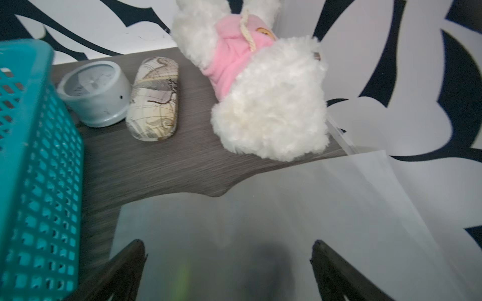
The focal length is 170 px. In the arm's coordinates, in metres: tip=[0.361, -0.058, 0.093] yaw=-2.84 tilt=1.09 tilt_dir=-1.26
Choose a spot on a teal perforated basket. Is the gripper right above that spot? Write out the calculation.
Teal perforated basket: pixel (41, 140)
Going straight down, the gripper lands at: (233, 261)
Error right in the image ≈ -0.163 m
Error up in the image ≈ 0.075 m
Image right, in the arm's axes = (cos(yaw), sin(yaw)) = (cos(-2.84), sin(-2.84)) = (-0.955, -0.297)
Image up, in the arm's axes = (-sin(yaw), cos(yaw)) = (0.297, -0.955)
Move = error right · image right + error up · image up = -0.163 · (-0.955, -0.297) + 0.075 · (0.297, -0.955) = (0.178, -0.023) m
New position = tip + move = (0.361, -0.058) + (0.178, -0.023) = (0.539, -0.081) m
Length of the move = √(0.178² + (-0.023)²) = 0.179 m
Lined up (within 0.02 m)? 0.179 ≥ 0.02, so no
